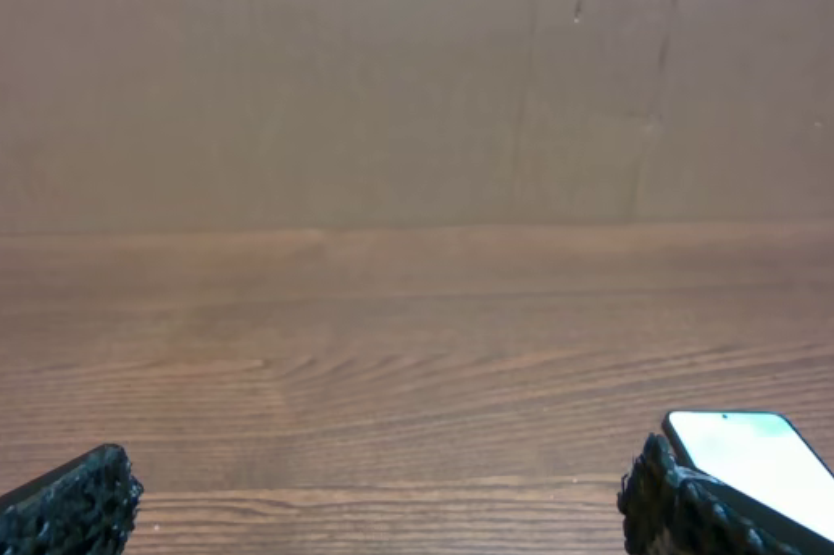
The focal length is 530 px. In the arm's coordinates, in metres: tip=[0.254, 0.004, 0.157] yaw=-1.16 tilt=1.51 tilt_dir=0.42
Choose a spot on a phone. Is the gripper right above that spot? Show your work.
Phone: pixel (746, 447)
Spot straight below the gripper: below the image
Gap right in the image ≈ 0.213 m
Gap up in the image ≈ 0.158 m
Image right, in the arm's axes = (cos(yaw), sin(yaw)) = (cos(-1.16), sin(-1.16)) = (0.399, -0.917)
Image up, in the arm's axes = (-sin(yaw), cos(yaw)) = (0.917, 0.399)
Move = gap right · image right + gap up · image up = 0.213 · (0.399, -0.917) + 0.158 · (0.917, 0.399) = (0.230, -0.132) m
New position = tip + move = (0.254, 0.004) + (0.230, -0.132) = (0.484, -0.128) m
Distance to move = √(0.230² + (-0.132)²) = 0.265 m
Lined up (within 0.02 m)? 0.265 ≥ 0.02, so no
